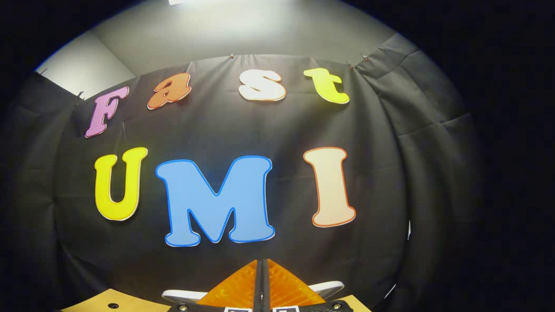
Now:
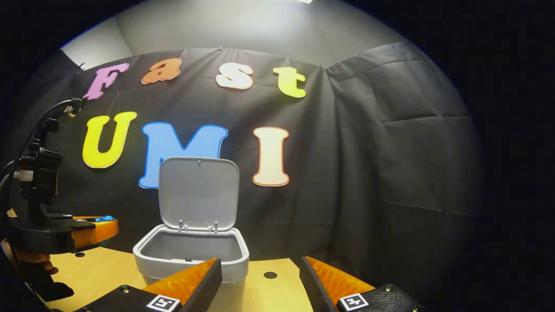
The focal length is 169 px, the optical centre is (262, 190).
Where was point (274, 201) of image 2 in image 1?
[338, 242]
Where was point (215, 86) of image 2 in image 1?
[240, 101]
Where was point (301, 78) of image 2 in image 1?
[337, 80]
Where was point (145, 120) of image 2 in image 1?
[160, 156]
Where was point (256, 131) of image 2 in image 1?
[307, 155]
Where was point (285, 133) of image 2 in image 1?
[342, 153]
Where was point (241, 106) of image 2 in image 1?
[280, 124]
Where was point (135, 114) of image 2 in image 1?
[145, 150]
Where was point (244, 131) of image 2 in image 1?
[292, 158]
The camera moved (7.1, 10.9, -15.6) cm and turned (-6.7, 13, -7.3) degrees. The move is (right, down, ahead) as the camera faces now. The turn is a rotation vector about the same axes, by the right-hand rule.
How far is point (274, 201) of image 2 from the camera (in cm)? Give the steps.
Match in image 1: (338, 242)
Lens distortion: too large to triangulate
Depth by eye ≈ 73.4 cm
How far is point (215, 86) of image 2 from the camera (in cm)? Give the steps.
Match in image 1: (240, 101)
Lens distortion: too large to triangulate
Depth by eye ≈ 60.8 cm
